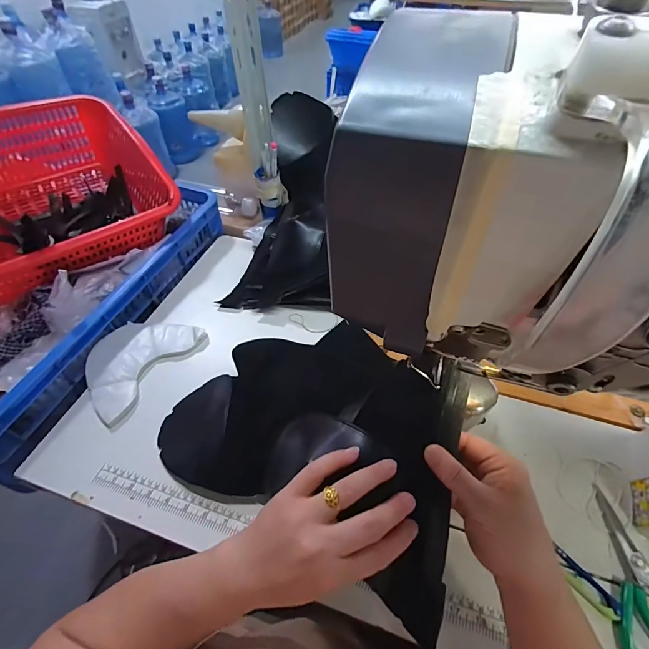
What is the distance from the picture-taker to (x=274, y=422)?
394mm

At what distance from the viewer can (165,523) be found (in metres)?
0.415

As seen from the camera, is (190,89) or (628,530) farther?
(190,89)

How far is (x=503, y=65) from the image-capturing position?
0.407 ft

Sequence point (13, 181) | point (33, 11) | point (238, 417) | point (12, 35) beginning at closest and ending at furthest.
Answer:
point (238, 417) < point (13, 181) < point (12, 35) < point (33, 11)

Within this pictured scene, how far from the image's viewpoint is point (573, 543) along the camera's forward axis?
40.7 centimetres

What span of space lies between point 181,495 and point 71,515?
1005 mm

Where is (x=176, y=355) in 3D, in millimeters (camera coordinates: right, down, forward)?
(-230, 48, 562)

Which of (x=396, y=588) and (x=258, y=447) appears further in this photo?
(x=258, y=447)

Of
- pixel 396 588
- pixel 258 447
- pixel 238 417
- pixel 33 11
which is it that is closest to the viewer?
pixel 396 588

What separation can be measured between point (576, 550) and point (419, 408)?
28.3 centimetres

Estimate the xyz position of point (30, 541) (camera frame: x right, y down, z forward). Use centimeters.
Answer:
(-86.3, 63.6, 106.3)

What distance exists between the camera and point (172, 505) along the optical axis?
427 millimetres

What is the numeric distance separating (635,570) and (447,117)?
0.496 m

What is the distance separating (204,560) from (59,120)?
0.836 metres

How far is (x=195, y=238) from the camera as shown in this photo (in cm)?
72.2

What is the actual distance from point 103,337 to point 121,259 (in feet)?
0.502

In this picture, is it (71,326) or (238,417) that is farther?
(71,326)

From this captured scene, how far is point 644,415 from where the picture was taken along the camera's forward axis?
468 millimetres

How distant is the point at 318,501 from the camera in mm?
261

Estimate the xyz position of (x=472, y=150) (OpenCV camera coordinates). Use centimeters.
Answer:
(4.8, -5.7, 11.8)

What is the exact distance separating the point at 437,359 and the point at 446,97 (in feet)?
0.689

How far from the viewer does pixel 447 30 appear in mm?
140
